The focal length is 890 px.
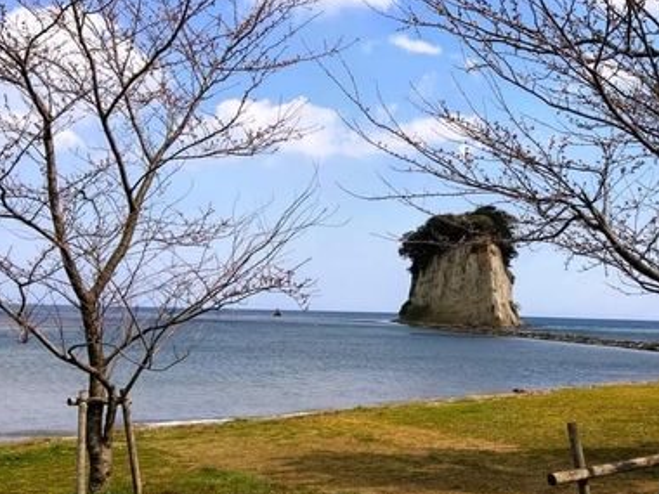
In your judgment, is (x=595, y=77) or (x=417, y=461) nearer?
(x=595, y=77)

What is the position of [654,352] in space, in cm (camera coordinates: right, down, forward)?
(2592, 845, 6875)

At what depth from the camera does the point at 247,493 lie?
906cm

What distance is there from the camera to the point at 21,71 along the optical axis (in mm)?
7318

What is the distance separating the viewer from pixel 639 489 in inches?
363

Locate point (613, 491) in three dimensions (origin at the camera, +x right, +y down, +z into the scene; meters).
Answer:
(3.00, 2.60, 9.16)

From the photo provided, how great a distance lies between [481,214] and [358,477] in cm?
541

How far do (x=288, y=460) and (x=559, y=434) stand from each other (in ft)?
16.6

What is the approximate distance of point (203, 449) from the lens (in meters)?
13.4

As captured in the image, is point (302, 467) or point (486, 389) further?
point (486, 389)

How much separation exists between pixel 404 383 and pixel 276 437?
1976cm

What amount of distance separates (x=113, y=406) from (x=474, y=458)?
5860mm

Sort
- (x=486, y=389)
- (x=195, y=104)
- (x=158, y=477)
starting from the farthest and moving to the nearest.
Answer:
(x=486, y=389) > (x=158, y=477) > (x=195, y=104)

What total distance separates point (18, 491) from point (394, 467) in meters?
4.44

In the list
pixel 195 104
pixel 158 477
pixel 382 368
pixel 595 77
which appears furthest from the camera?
pixel 382 368

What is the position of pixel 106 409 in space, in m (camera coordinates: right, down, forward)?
(-2.02, 1.49, 8.24)

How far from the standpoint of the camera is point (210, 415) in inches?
896

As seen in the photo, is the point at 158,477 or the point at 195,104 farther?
the point at 158,477

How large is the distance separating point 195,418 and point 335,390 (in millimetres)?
9722

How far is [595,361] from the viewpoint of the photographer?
53346 mm

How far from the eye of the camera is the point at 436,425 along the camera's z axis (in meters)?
16.2

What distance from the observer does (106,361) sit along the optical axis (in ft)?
24.9

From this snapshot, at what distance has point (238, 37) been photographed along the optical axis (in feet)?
26.2
